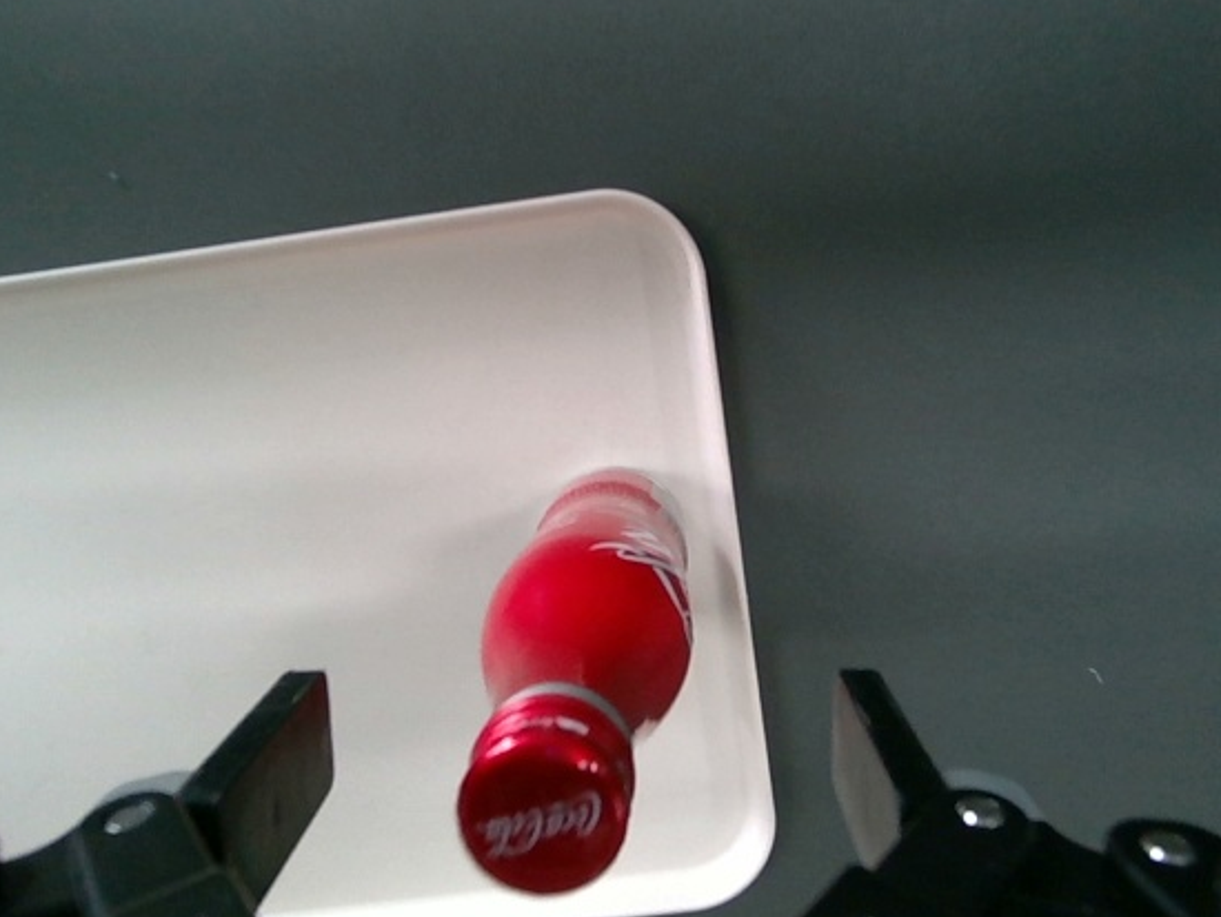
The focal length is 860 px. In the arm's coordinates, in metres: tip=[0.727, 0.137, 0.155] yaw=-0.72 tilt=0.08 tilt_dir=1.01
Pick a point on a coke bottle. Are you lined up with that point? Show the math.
Coke bottle: at (576, 658)
Where the gripper would land: (573, 685)
Gap right in the image ≈ -0.001 m
Gap up in the image ≈ -0.001 m
Image right, in the arm's axes = (cos(yaw), sin(yaw)) = (cos(-0.72), sin(-0.72)) = (0.752, -0.659)
Image up, in the arm's axes = (-sin(yaw), cos(yaw)) = (0.659, 0.752)
Move = gap right × image right + gap up × image up = -0.001 × (0.752, -0.659) + (-0.001) × (0.659, 0.752) = (-0.001, 0.000) m
New position = tip + move = (0.727, 0.137) + (-0.001, 0.000) = (0.726, 0.137) m
Distance to move = √((-0.001)² + 0.000²) = 0.001 m
Lined up (within 0.02 m)? 0.001 < 0.02, so yes
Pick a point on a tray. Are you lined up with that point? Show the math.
Tray: at (243, 438)
Where the gripper would land: (573, 685)
Gap right in the image ≈ -0.137 m
Gap up in the image ≈ 0.030 m
Image right, in the arm's axes = (cos(yaw), sin(yaw)) = (cos(-0.72), sin(-0.72)) = (0.752, -0.659)
Image up, in the arm's axes = (-sin(yaw), cos(yaw)) = (0.659, 0.752)
Move = gap right × image right + gap up × image up = -0.137 × (0.752, -0.659) + 0.030 × (0.659, 0.752) = (-0.083, 0.113) m
New position = tip + move = (0.727, 0.137) + (-0.083, 0.113) = (0.644, 0.250) m
Distance to move = √((-0.083)² + 0.113²) = 0.140 m
Lined up (within 0.02 m)? 0.140 ≥ 0.02, so no
